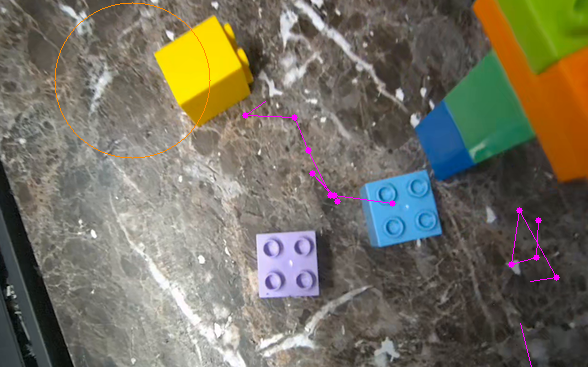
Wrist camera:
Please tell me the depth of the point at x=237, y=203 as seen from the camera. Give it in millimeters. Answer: About 193 millimeters from the camera.
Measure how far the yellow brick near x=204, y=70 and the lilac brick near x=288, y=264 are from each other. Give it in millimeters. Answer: My estimate is 106 millimeters.
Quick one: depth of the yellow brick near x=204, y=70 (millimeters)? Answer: Maybe 173 millimeters.
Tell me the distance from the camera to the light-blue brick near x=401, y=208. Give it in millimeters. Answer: Depth: 172 millimeters.
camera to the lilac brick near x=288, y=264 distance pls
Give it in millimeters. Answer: Estimated at 167 millimeters.
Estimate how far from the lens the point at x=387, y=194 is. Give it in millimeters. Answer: Roughly 172 millimeters from the viewpoint.
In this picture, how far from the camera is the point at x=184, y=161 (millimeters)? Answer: The point at x=184, y=161 sits about 197 millimeters away.
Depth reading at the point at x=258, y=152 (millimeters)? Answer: Maybe 198 millimeters.
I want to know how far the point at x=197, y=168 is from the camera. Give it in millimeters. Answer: 197 millimeters from the camera.
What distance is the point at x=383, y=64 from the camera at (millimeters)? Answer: Around 205 millimeters.
